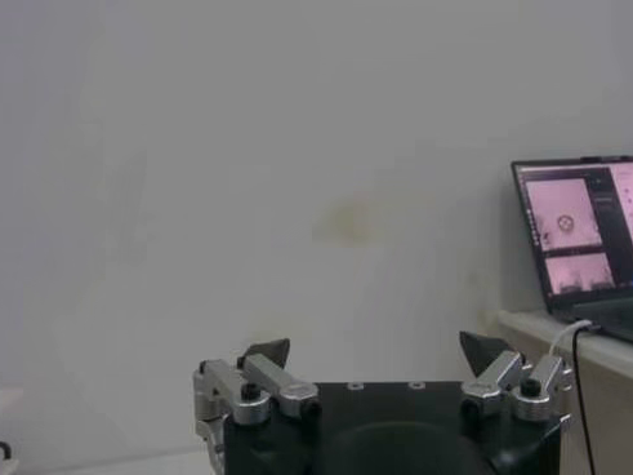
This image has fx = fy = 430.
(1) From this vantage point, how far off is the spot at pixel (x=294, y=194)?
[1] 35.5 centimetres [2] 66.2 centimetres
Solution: 2
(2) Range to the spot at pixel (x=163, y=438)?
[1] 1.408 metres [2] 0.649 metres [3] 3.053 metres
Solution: 2
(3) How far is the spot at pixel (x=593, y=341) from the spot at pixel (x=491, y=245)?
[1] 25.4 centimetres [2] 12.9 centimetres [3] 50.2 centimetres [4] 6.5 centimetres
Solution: 1
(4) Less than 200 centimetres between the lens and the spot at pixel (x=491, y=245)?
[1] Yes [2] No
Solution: 1
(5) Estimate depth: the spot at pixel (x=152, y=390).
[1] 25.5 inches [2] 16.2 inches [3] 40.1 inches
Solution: 1
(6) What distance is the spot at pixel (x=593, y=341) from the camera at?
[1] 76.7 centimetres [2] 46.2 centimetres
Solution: 2
